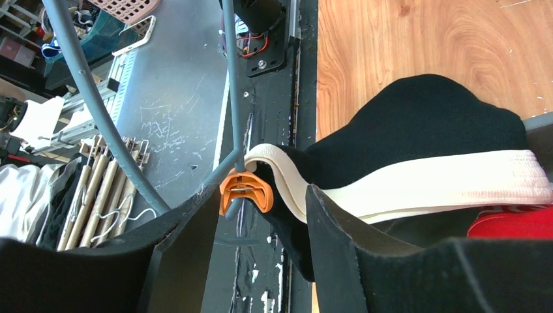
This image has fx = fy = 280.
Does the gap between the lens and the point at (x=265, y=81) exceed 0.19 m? Yep
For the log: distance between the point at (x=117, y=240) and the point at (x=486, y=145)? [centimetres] 21.9 cm
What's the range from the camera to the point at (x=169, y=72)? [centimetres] 59.2 cm
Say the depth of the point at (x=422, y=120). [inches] 8.9 in
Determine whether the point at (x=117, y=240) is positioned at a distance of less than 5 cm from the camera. Nope
